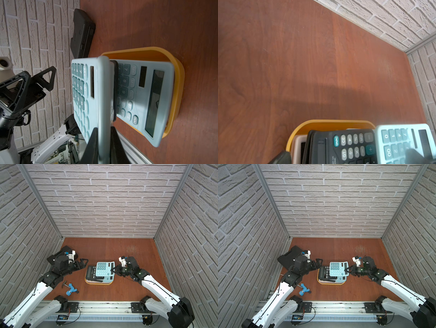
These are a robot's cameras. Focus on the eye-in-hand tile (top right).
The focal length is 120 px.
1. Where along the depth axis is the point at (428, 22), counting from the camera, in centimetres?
about 59.3 centimetres
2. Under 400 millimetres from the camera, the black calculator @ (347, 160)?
yes
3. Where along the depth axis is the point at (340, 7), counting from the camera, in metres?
about 0.555 metres
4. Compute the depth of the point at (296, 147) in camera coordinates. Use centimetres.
about 22.2 centimetres
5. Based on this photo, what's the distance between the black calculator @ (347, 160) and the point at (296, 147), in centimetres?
about 9.1 centimetres
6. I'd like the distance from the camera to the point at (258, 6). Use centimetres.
about 37.3 centimetres
